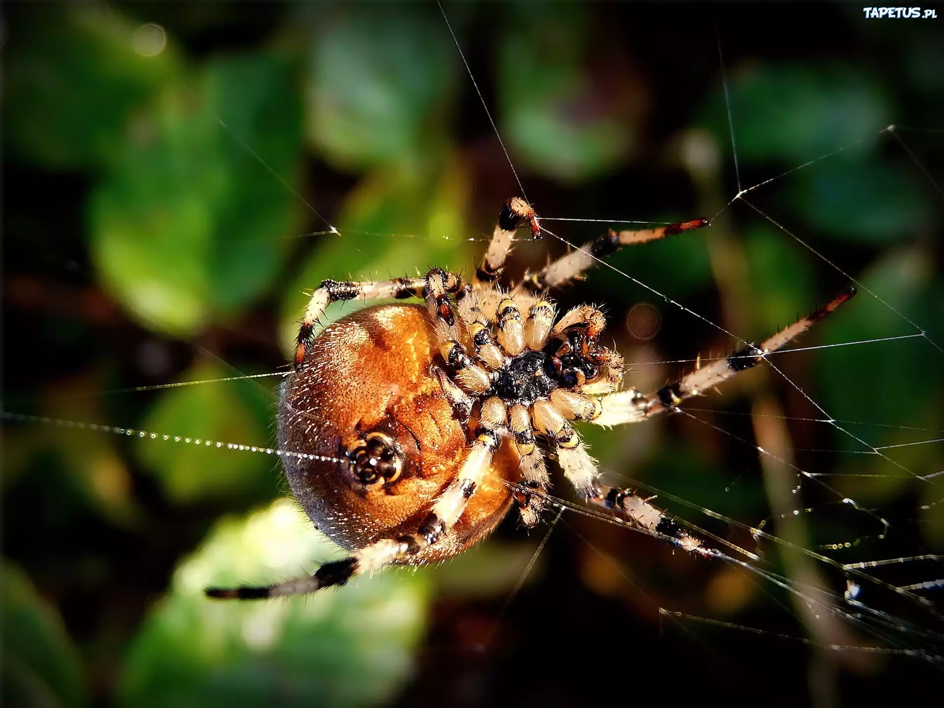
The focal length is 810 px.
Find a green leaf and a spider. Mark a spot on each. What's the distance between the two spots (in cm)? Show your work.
Green leaf: pixel (203, 197), depth ≈ 7.0 cm
Spider: pixel (465, 405), depth ≈ 5.0 cm
Offset in the image plane ≈ 2.8 cm
Depth offset = 7.0 - 5.0 = 2.0 cm
Straight-line distance = sqrt(offset in the image plane^2 + depth offset^2) = sqrt(2.8^2 + 2.0^2) = 3.4 cm
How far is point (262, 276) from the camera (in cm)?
7.1
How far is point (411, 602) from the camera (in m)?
0.064
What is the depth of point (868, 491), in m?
0.063
